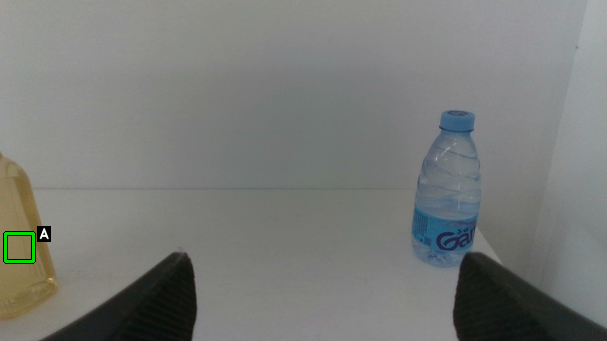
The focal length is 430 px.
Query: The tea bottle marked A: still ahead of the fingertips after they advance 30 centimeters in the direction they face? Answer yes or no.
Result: No.
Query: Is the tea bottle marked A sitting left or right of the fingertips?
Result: left
